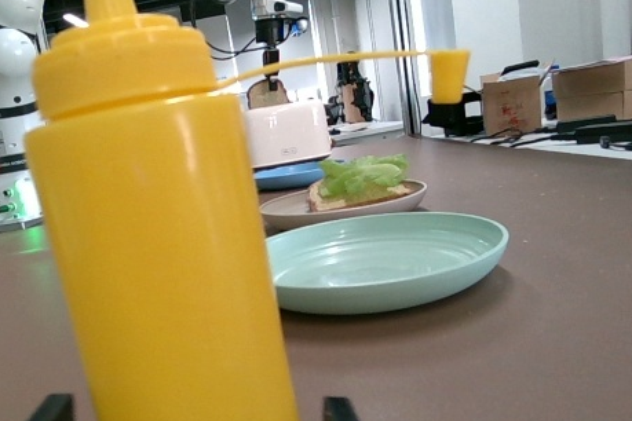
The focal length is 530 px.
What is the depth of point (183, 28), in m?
0.097
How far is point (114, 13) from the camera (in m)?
0.098
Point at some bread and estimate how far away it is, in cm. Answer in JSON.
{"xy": [397, 191], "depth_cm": 59.6}
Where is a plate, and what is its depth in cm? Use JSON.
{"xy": [388, 262], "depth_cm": 41.1}
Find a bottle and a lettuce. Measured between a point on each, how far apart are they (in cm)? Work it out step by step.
Bottle: at (138, 157), depth ≈ 9.2 cm
Lettuce: at (361, 179), depth ≈ 60.7 cm
Offset in the image plane ≈ 16.2 cm
Depth offset = 60.7 - 9.2 = 51.5 cm
Distance = √(offset in the image plane² + depth offset²) = √(16.2² + 51.5²) = 54.0 cm
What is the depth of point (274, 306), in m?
0.112
